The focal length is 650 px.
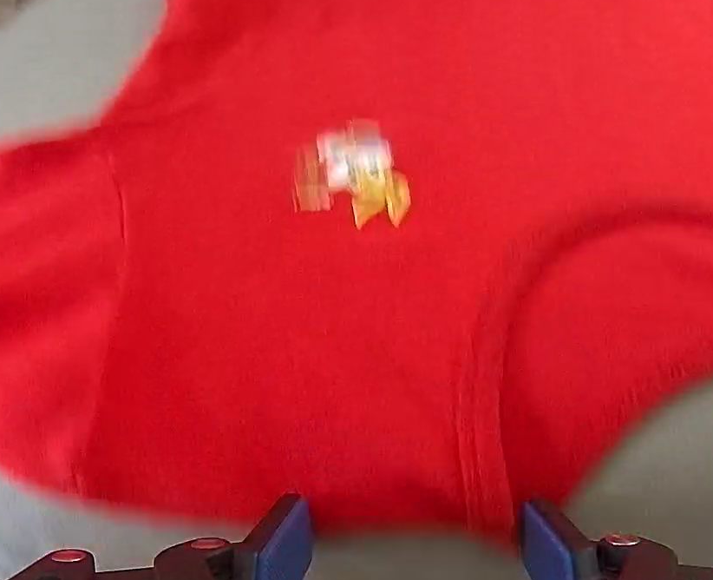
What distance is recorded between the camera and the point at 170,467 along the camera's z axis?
0.522 ft

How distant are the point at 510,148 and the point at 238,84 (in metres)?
0.13

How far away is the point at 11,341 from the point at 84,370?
0.04 metres

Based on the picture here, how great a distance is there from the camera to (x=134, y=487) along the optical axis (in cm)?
15.7

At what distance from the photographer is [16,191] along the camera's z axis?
9.31 inches

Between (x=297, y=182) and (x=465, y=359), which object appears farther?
(x=297, y=182)

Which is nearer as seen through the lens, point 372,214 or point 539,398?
point 539,398

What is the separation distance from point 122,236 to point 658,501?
184 millimetres

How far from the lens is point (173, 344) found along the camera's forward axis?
177mm

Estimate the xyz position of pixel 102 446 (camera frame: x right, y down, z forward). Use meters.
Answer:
(-0.069, 0.040, 0.160)

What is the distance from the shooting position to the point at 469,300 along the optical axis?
18.0 cm

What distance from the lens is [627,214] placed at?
198mm

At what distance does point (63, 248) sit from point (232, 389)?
3.45 inches

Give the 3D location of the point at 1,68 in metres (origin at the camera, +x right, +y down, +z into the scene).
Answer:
(-0.236, -0.151, 0.362)

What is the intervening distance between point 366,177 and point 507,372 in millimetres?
91

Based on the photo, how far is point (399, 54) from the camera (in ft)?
0.97

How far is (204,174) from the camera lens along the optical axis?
23.1 cm

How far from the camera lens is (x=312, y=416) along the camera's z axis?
0.16 meters

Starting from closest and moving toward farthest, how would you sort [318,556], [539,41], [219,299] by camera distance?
[318,556] < [219,299] < [539,41]

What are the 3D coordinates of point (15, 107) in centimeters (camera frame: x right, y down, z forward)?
(-19.6, -10.8, 32.2)

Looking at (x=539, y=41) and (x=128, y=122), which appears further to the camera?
(x=539, y=41)

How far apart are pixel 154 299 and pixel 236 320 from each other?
0.03 metres

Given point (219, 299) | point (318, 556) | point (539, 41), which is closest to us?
point (318, 556)
